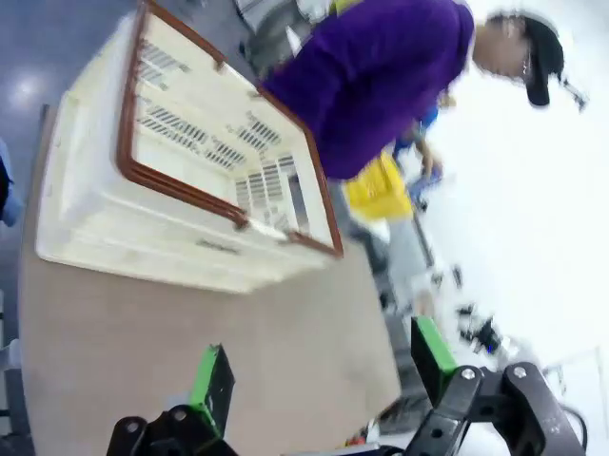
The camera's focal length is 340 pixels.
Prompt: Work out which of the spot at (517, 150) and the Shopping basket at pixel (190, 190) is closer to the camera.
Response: the Shopping basket at pixel (190, 190)

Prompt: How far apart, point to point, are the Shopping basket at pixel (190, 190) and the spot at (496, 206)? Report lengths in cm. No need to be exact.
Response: approximately 474 cm

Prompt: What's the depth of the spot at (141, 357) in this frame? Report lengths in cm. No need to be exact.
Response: approximately 37 cm

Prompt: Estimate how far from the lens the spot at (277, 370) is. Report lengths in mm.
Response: approximately 597 mm

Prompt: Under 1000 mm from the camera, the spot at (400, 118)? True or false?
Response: true

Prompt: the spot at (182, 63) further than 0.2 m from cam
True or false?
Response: true

